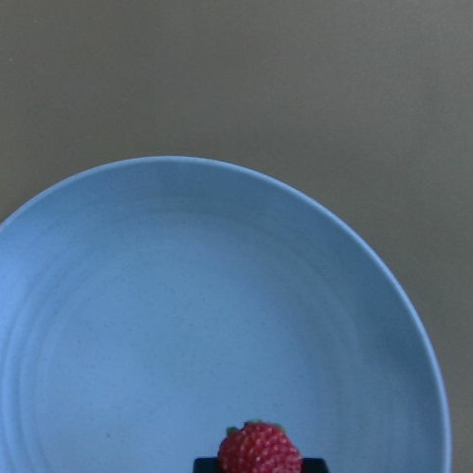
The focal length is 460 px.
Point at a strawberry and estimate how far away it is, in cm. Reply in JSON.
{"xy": [259, 447], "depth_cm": 13.0}
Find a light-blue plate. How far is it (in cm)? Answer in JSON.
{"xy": [165, 301], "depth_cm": 21.7}
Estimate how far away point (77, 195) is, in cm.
20.6
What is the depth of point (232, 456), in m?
0.130
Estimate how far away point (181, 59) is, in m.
0.225
